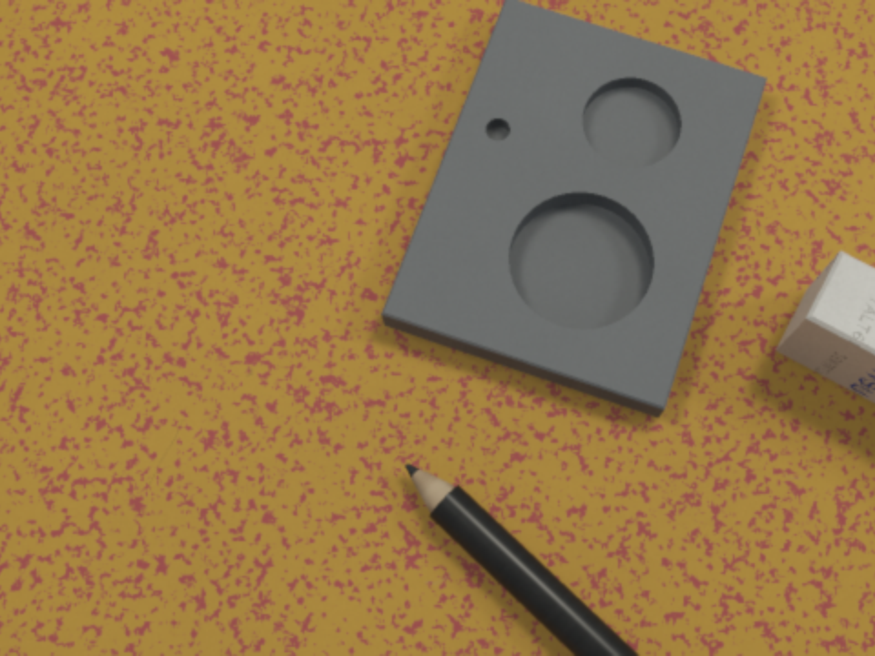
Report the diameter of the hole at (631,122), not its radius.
0.023 m
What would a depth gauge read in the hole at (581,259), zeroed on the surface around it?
0.007 m
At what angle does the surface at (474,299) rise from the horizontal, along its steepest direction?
0 deg
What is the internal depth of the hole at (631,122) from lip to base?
0.005 m
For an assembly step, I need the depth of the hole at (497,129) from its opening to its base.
0.004 m
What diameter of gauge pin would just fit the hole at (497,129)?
0.006 m
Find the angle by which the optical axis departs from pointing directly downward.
16 deg
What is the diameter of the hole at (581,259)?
0.032 m
